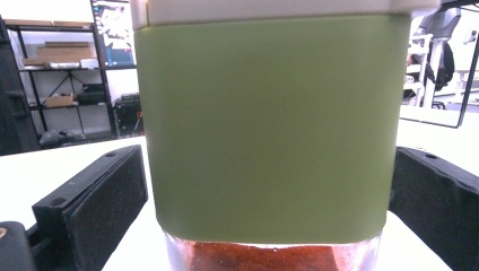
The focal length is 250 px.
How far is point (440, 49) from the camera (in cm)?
246.8
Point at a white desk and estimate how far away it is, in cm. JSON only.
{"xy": [51, 169], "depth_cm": 28.4}
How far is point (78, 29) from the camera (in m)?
2.337
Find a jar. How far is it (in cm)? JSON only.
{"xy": [271, 130], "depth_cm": 4.1}
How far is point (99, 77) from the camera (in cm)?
263.7
